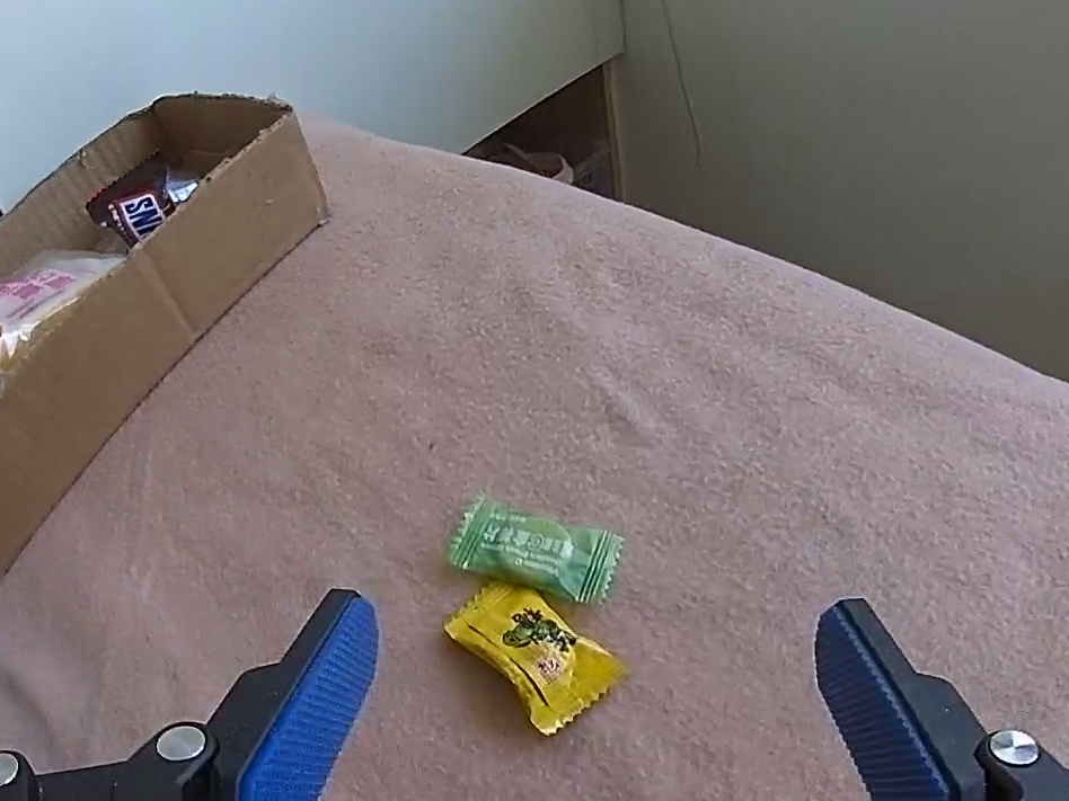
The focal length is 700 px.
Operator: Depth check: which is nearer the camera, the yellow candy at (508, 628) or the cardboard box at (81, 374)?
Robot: the yellow candy
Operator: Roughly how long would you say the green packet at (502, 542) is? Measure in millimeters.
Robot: about 47 mm
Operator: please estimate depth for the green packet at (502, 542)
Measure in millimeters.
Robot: about 197 mm
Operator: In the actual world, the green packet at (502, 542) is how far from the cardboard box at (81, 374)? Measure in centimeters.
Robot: about 18.7 cm
